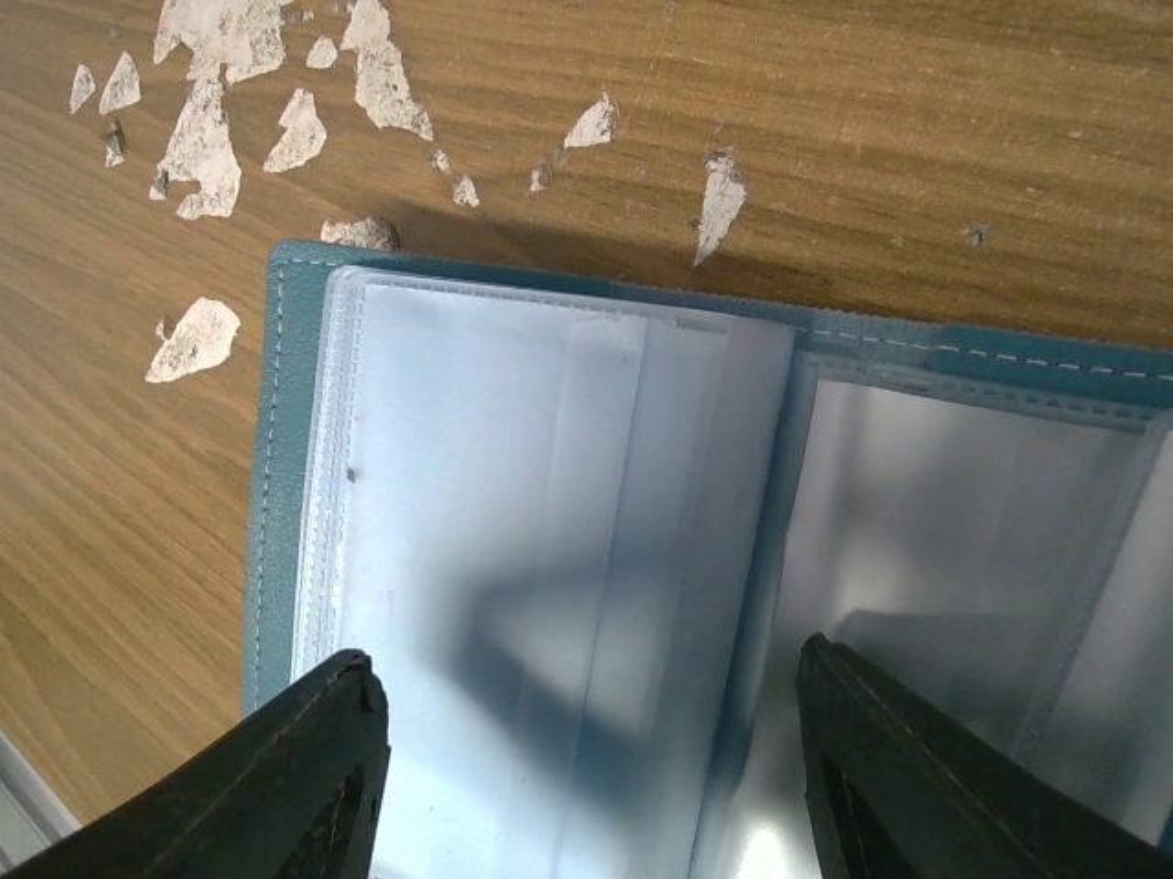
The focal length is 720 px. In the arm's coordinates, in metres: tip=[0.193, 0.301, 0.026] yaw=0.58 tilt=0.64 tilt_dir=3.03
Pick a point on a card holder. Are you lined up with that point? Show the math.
Card holder: at (550, 552)
Going straight down, the gripper lands at: (593, 688)
Gap right in the image ≈ -0.005 m
Gap up in the image ≈ 0.019 m
Image right, in the arm's axes = (cos(yaw), sin(yaw)) = (cos(0.58), sin(0.58)) = (0.836, 0.548)
Image up, in the arm's axes = (-sin(yaw), cos(yaw)) = (-0.548, 0.836)
Move = gap right × image right + gap up × image up = -0.005 × (0.836, 0.548) + 0.019 × (-0.548, 0.836) = (-0.015, 0.013) m
New position = tip + move = (0.193, 0.301) + (-0.015, 0.013) = (0.178, 0.314) m
Length of the move = √((-0.015)² + 0.013²) = 0.01985 m
Lined up (within 0.02 m)? 0.01985 < 0.02, so yes
